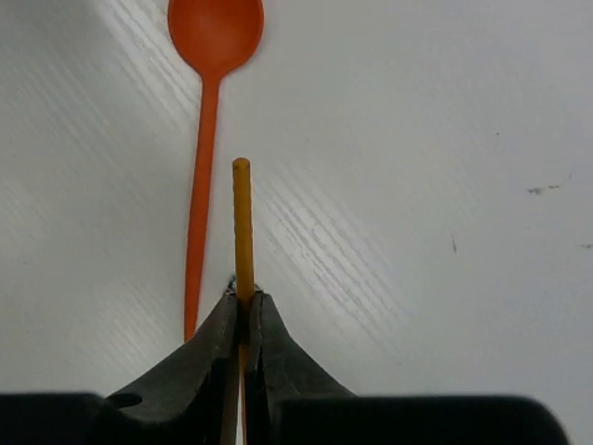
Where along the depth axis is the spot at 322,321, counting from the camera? approx. 10.1 in
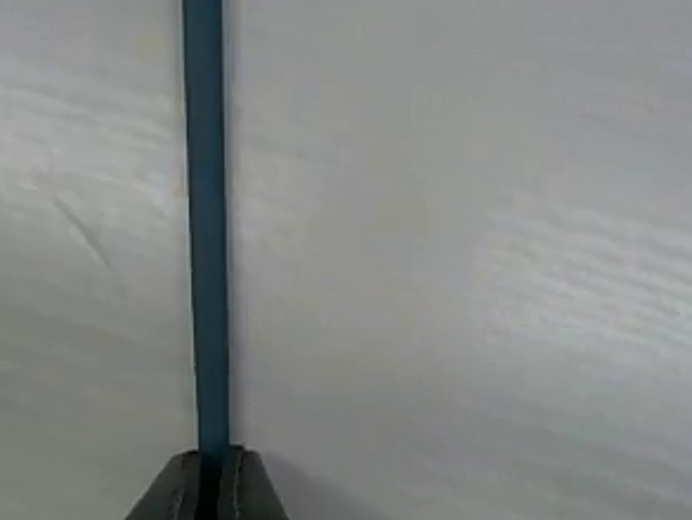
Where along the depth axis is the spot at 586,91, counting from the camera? approx. 6.1 in
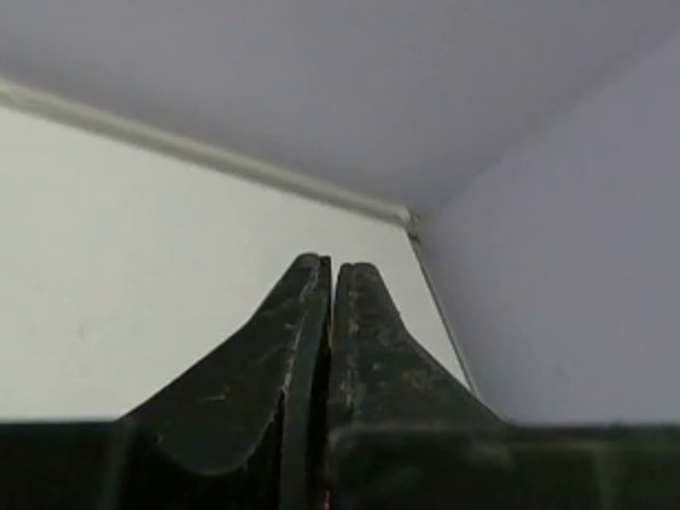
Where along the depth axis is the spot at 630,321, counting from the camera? approx. 34.5 in
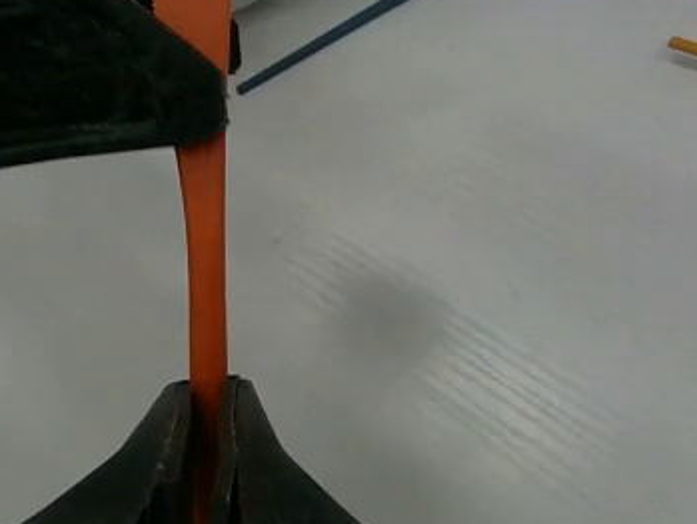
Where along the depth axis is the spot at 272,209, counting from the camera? approx. 14.3 in
